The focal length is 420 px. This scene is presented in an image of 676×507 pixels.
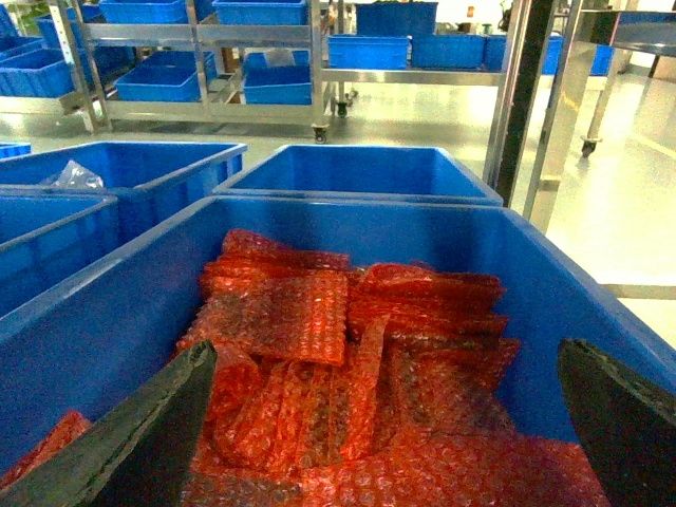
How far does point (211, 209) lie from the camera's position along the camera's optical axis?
463 millimetres

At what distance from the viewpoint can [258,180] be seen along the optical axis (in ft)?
2.303

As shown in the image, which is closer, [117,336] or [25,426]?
[25,426]

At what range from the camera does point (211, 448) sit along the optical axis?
25.2cm

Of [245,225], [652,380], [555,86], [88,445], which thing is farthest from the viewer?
[555,86]

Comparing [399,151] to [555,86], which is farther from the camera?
[399,151]

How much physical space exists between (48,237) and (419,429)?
36.7 cm

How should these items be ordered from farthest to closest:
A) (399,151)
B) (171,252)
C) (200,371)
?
(399,151)
(171,252)
(200,371)

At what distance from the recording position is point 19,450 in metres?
0.223

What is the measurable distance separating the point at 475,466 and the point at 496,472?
11 millimetres

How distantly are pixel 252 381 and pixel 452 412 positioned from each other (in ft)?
0.486

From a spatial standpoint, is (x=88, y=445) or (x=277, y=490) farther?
(x=277, y=490)

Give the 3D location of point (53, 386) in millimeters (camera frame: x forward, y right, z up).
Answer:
(243, -167, -70)

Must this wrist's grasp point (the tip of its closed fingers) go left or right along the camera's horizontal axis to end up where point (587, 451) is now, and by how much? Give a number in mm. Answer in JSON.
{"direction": "right", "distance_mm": 43}

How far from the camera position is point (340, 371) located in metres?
0.329

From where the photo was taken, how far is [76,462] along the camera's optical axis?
0.210 feet

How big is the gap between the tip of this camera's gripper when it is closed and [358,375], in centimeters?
22.8

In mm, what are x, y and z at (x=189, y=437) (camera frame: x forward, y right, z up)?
(88, -32, -36)

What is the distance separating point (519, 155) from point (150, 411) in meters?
0.773

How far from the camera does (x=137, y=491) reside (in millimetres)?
71

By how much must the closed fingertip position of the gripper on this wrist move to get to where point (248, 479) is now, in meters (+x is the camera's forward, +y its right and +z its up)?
(0.122, -0.060, -0.090)

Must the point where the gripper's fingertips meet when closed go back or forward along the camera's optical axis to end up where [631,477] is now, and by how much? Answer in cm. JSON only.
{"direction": "back", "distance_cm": 2.2}

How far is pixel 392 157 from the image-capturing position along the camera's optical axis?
36.79 inches

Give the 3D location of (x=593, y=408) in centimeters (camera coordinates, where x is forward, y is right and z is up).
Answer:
(8.8, 5.1, -3.0)

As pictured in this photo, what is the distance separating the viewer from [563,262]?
0.335 meters

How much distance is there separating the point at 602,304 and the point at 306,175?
0.769 m

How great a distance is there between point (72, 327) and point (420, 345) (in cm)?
26.0
